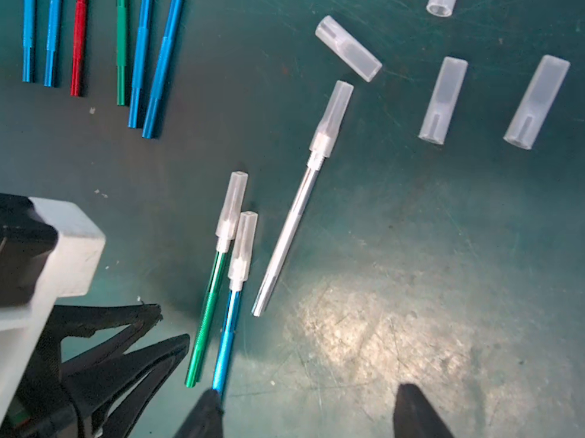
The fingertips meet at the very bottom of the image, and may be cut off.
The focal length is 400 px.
Please tell me how far I should go up or down in the gripper's frame to center on the whitish protective cap at (551, 71). Answer: Shift 50 mm up to line up.
Determine if the end effector, advanced 200 mm along its pointing direction, would still be short of the whitish protective cap at (551, 71). (yes/no) Answer: No.
Quick one: is the whitish protective cap at (551, 71) leftward of the tool tip? (yes/no) Answer: No.
